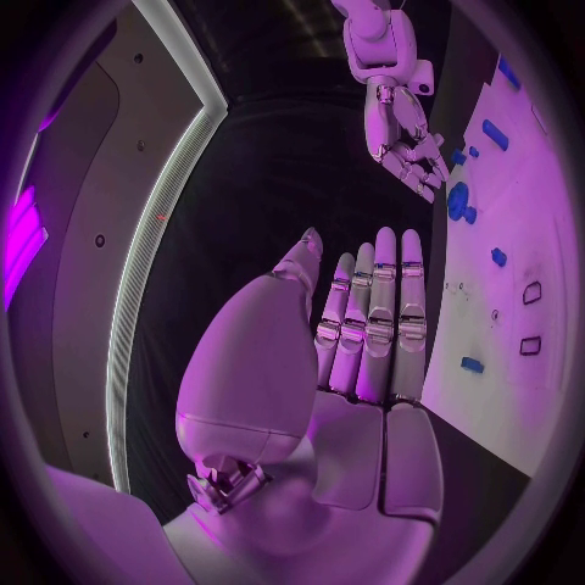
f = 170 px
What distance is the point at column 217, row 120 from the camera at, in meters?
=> 1.11
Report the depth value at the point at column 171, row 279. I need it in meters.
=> 0.86
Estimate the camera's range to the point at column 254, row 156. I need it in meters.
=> 0.84
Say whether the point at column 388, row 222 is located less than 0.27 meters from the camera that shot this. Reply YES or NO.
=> NO
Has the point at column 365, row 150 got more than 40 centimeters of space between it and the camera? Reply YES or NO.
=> YES
